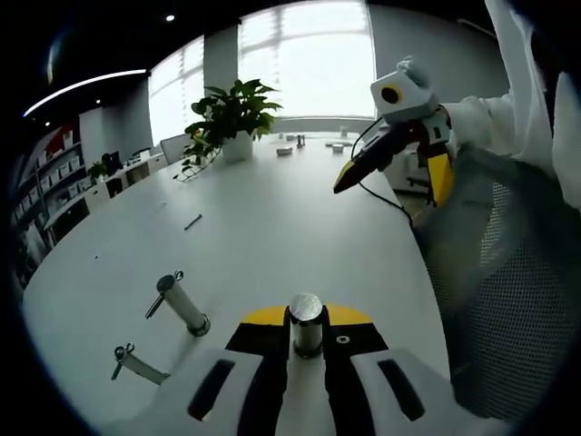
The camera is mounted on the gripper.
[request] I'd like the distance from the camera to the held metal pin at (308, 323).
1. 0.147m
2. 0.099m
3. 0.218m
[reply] 2
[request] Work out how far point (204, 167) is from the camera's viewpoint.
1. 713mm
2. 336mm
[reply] 1
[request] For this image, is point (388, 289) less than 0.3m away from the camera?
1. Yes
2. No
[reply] 1
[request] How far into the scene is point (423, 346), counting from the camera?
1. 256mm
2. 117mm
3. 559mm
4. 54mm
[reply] 2
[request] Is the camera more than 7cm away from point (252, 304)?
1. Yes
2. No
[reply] 1
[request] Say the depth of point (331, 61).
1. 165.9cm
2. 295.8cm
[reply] 1
